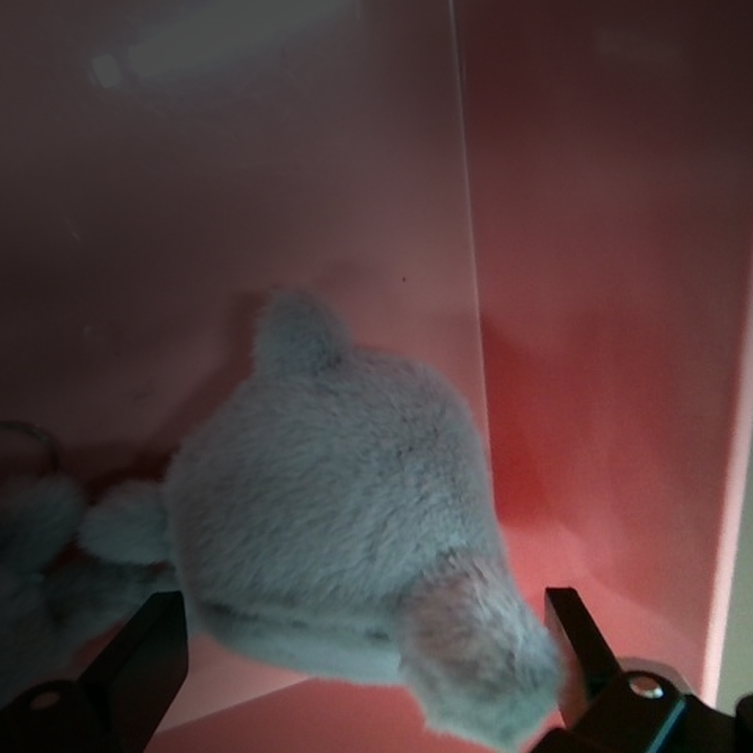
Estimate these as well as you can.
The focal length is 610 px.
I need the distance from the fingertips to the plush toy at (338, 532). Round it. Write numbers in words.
Four centimetres.
